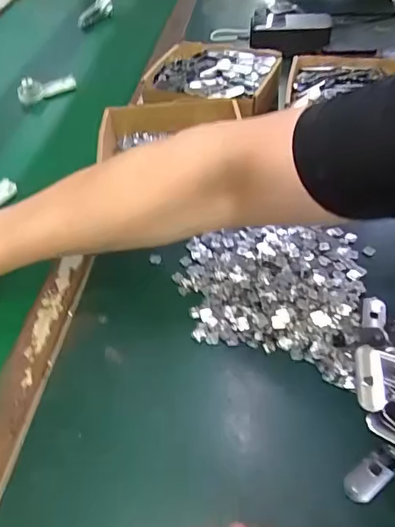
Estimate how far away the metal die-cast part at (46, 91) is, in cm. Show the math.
Edges: (17, 90), (76, 88)
Actual span: about 9.6 cm
Apparent span = sqrt((76 - 17)^2 + (90 - 88)^2) = 59 px
Focal length: about 450 px
Distance = focal length * actual span / apparent span = 450 * 9.6 / 59 = 73.2 cm
